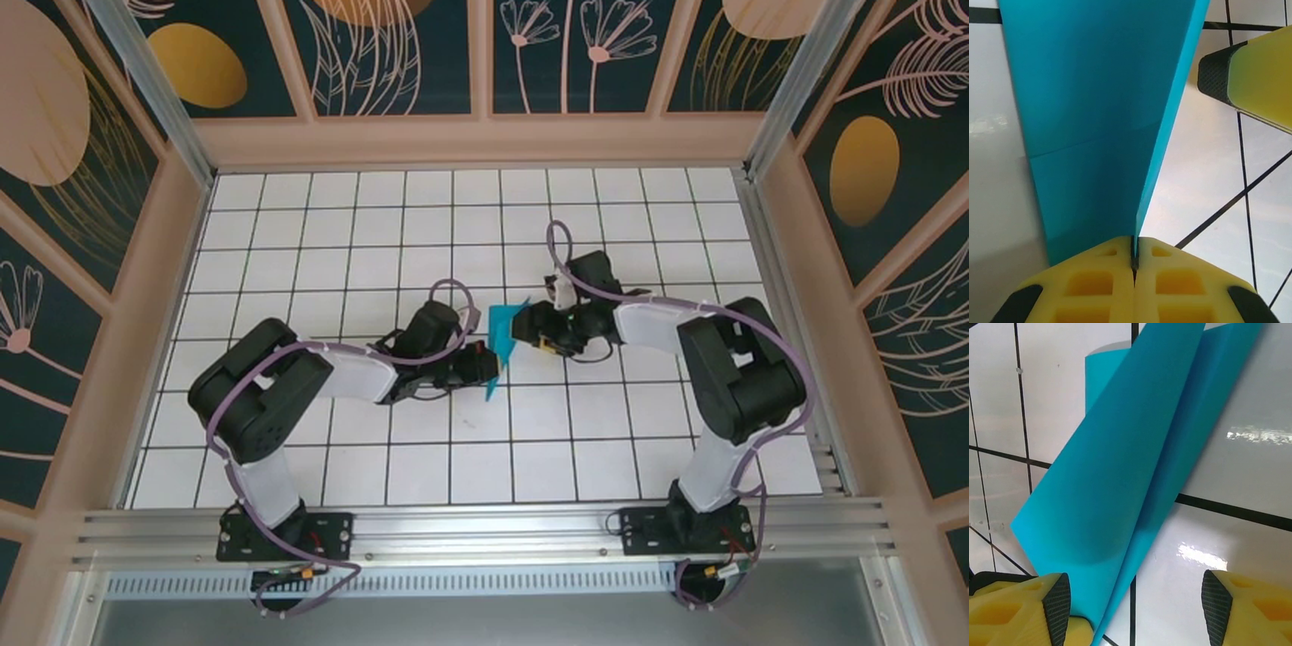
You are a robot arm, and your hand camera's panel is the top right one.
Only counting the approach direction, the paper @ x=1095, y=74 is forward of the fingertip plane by 2 cm.
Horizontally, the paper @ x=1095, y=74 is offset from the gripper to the left.
